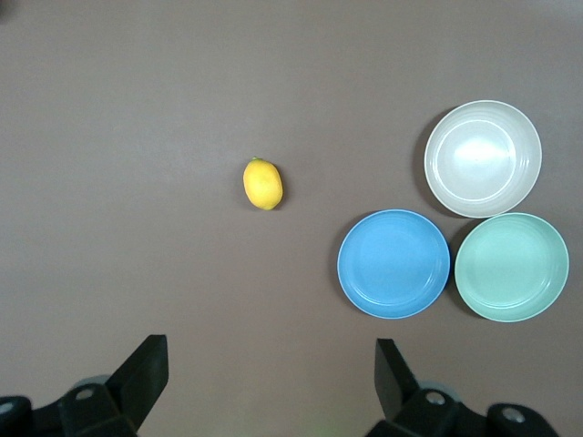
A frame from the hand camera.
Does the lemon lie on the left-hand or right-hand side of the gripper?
left
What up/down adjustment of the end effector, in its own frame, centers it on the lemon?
up by 9.2 cm
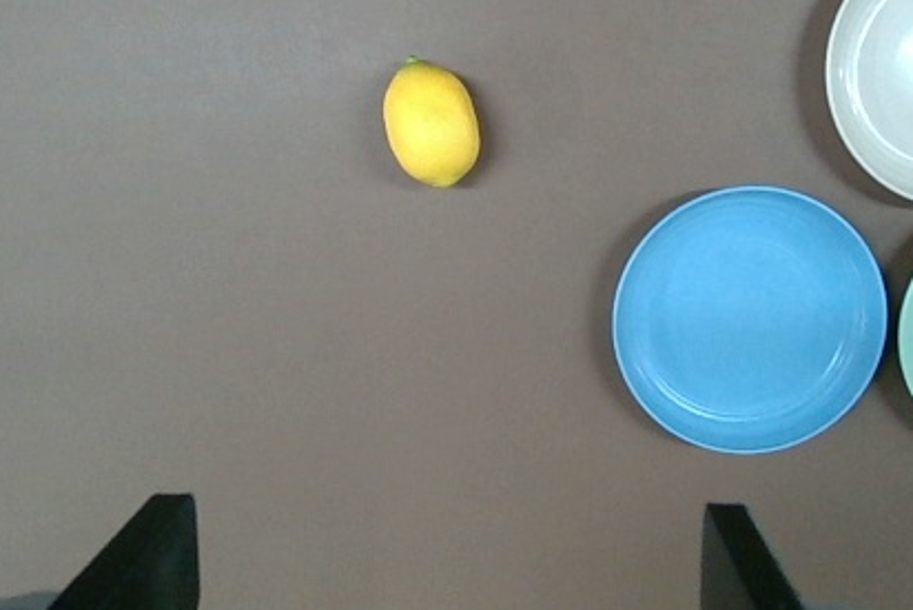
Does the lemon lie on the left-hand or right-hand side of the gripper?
left
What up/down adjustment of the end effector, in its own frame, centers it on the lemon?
up by 9.1 cm
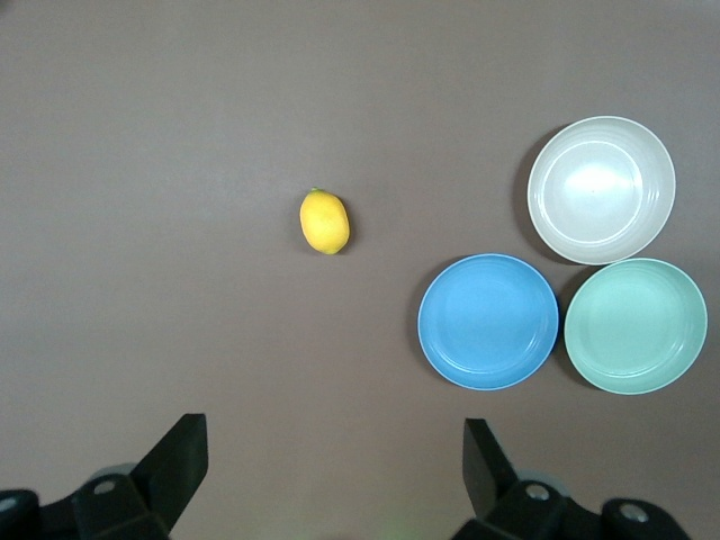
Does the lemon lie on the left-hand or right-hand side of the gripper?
left
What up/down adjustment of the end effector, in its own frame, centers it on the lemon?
up by 10.2 cm
